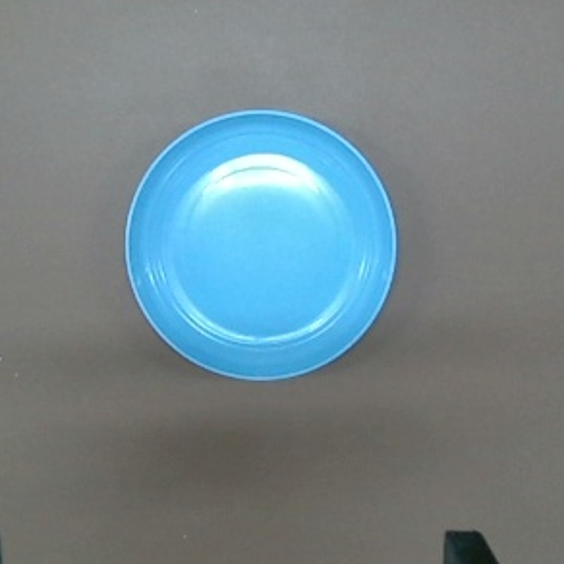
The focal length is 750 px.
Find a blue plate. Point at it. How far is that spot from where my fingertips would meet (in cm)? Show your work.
Where the fingertips would meet: at (225, 548), depth ≈ 16.4 cm
Blue plate: at (257, 246), depth ≈ 56.2 cm
Forward = object depth − fingertip depth = 56.2 − 16.4 = 39.8 cm
Right of the fingertips ≈ -0.1 cm
Down from the fingertips ≈ -7.6 cm
Total distance = √(forward² + right² + down²) = √(39.8² + (-0.1)² + (-7.6)²) = 40.5 cm
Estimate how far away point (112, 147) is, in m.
0.562
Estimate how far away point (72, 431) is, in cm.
58.5
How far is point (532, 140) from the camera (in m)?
0.565
